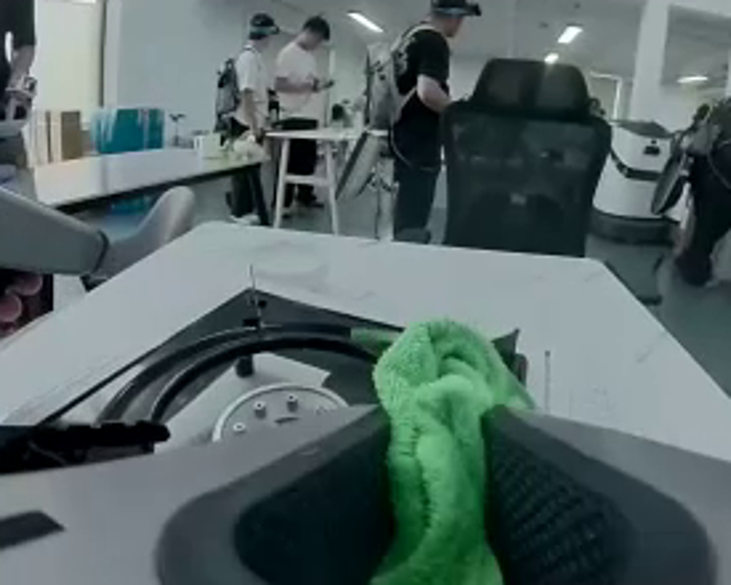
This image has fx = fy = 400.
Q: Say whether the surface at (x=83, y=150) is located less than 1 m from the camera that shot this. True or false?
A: false
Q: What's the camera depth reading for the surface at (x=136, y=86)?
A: It's 3.92 m away.
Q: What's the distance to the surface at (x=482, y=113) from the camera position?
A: Depth: 1.05 m.
